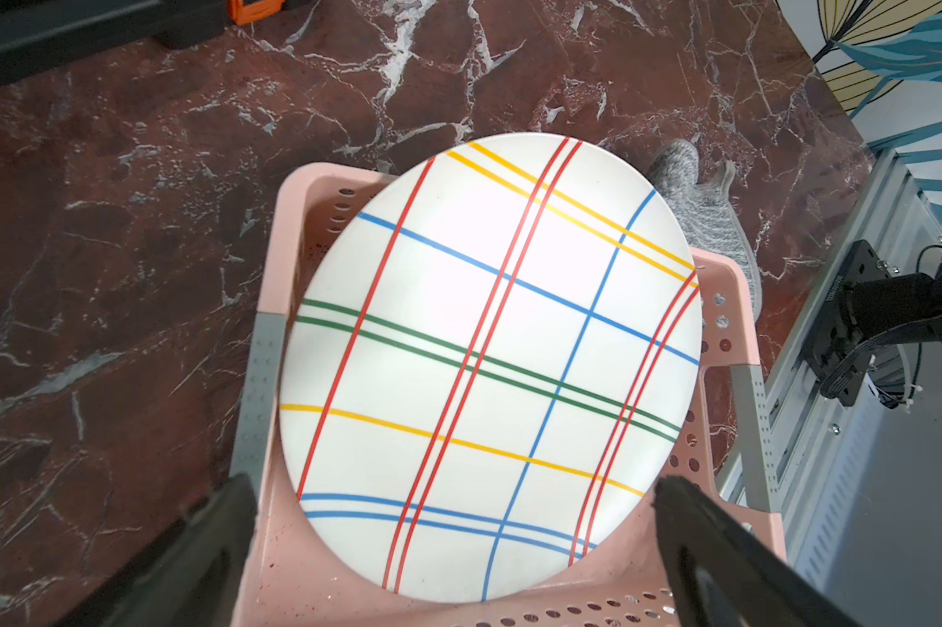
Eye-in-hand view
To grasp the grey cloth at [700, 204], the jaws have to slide right.
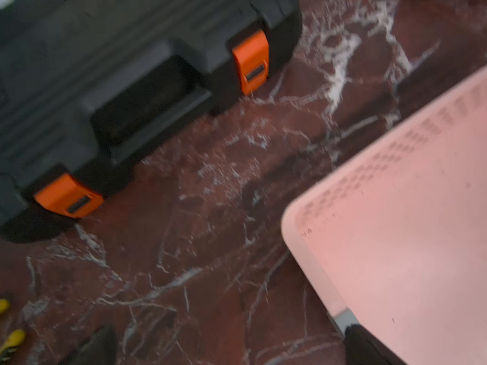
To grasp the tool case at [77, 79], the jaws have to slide left.
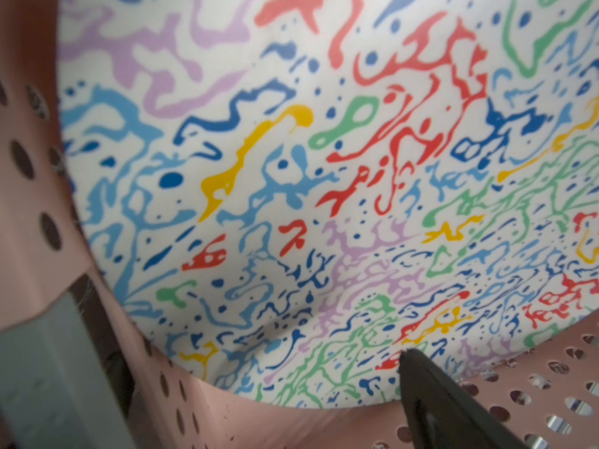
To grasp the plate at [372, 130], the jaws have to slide right.
